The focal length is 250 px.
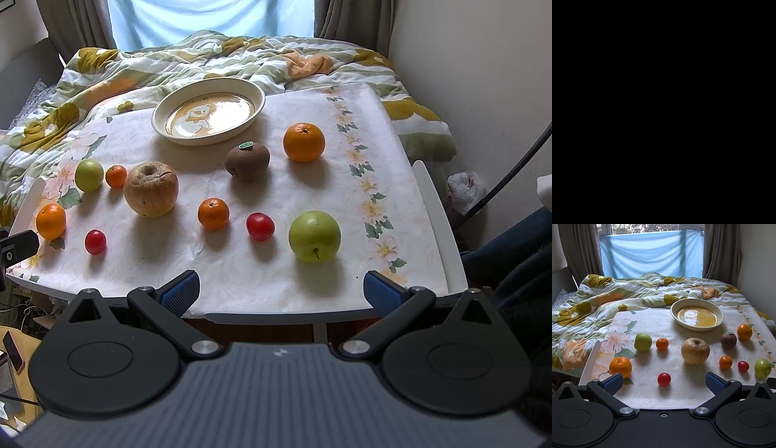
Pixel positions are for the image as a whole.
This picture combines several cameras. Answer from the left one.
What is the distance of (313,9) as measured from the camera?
118.4cm

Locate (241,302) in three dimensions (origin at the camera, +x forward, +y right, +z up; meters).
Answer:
(0.244, -0.038, -0.090)

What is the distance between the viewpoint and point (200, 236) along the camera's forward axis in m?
0.287

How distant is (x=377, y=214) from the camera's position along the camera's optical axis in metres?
0.303

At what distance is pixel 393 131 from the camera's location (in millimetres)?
383

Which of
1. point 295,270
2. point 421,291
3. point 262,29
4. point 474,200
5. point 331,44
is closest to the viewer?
point 421,291

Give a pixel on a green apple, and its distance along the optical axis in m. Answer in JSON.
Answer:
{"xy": [315, 235], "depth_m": 0.242}

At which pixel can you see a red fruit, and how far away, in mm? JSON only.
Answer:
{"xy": [260, 226], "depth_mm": 271}

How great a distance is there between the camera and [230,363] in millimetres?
51

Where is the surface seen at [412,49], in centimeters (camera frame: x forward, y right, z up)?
(90.3, 62.3, 75.7)

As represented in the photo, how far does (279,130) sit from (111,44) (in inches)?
59.88

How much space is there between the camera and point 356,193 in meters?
0.324

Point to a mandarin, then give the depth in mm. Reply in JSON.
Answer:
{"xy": [213, 214], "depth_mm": 275}

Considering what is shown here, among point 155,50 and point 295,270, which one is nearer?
point 295,270

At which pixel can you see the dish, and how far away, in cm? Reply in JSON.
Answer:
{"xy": [162, 129], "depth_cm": 37.8}

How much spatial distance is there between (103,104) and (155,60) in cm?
28.4

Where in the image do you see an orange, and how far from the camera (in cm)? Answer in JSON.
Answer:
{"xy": [304, 142], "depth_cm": 32.3}

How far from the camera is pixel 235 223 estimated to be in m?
0.298

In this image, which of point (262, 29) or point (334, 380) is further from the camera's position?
point (262, 29)

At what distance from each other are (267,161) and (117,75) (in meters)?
0.917

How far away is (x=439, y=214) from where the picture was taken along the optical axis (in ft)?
0.876

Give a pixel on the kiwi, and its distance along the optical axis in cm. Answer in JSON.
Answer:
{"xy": [246, 162], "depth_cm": 30.7}

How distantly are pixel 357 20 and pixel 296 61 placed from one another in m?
0.652
